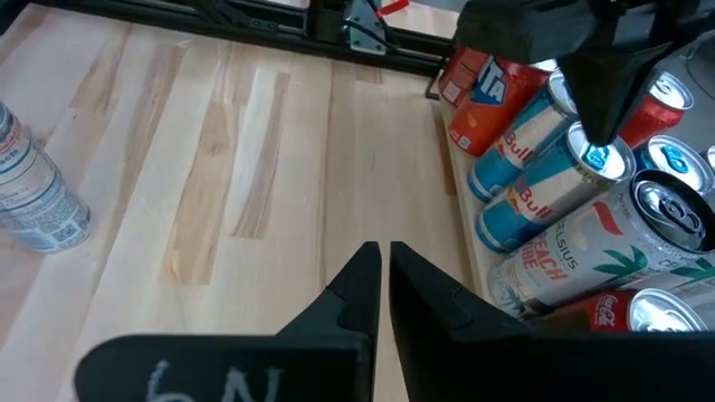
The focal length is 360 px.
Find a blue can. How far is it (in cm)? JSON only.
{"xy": [547, 116], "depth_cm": 28.0}
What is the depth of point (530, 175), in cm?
28.5
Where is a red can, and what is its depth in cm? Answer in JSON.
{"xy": [509, 82], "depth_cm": 31.9}
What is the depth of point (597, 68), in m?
0.197
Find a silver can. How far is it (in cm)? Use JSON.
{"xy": [637, 233], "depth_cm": 19.7}
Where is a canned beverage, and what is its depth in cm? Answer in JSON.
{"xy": [579, 168], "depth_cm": 24.3}
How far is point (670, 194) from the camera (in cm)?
21.0
